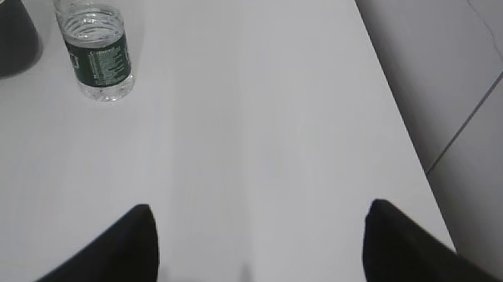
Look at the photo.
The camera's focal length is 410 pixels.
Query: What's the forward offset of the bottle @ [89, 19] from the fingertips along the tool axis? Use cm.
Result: Approx. 29.0 centimetres.
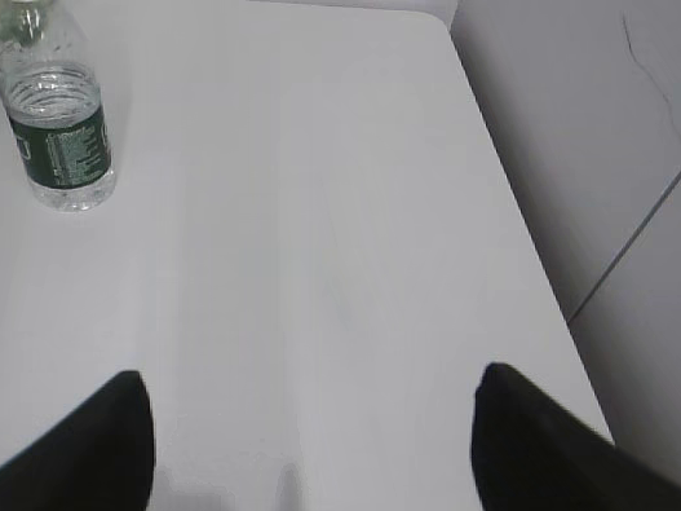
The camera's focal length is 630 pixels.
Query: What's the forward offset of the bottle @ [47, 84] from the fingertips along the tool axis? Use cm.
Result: Approx. 29.0 centimetres.
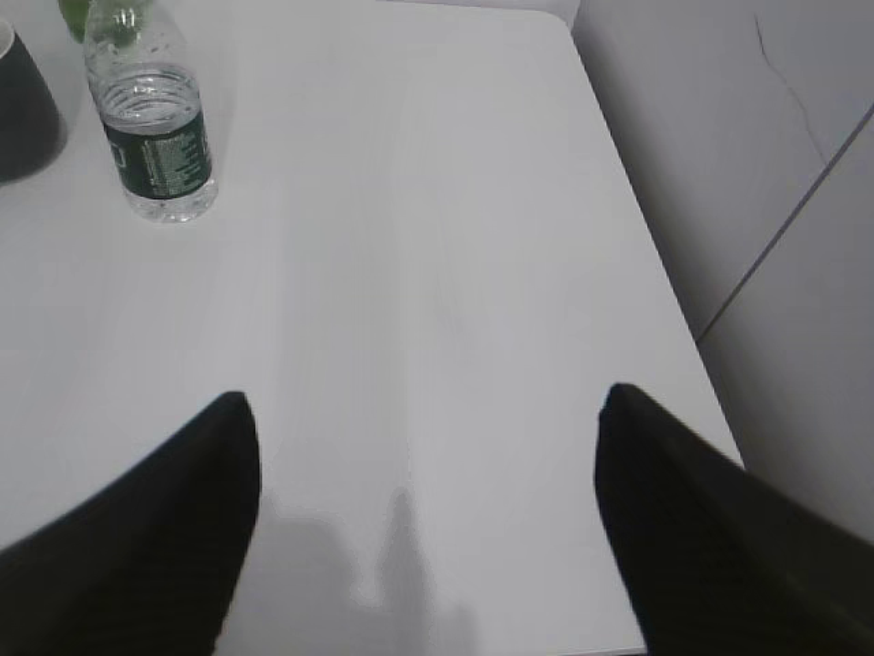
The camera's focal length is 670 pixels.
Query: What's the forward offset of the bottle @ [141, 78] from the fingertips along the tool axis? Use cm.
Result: Approx. 28.8 centimetres.
